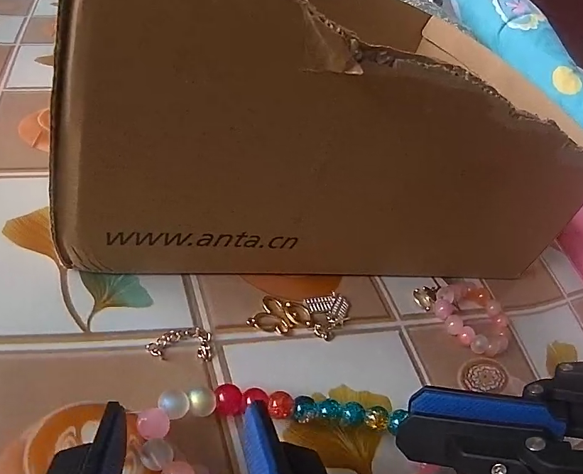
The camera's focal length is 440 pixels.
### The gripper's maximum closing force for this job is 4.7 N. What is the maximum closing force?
The maximum closing force is 4.7 N.

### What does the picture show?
A gripper with black and blue fingers is over a patterned tile surface with colourful beads, small metal jewellery pieces and a torn cardboard box.

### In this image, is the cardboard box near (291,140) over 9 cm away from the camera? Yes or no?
Yes

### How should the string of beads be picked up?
Gently, without pulling hard on it.

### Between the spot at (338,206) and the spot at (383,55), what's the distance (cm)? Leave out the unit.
6.6

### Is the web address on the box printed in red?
No, it's printed in black.

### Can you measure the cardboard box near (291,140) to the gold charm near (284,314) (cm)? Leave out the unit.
7.2

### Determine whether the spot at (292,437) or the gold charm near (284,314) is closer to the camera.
spot at (292,437)

